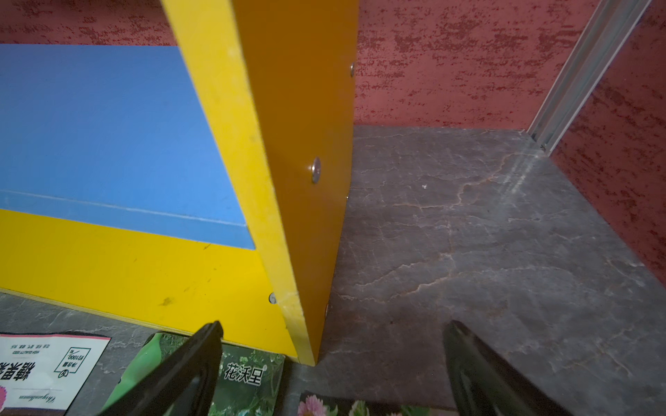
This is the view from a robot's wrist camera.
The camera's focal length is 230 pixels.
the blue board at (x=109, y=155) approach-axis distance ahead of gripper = 3.4 cm
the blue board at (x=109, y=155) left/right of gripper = left
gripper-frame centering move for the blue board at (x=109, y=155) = left: 9.4 cm, up: 6.1 cm
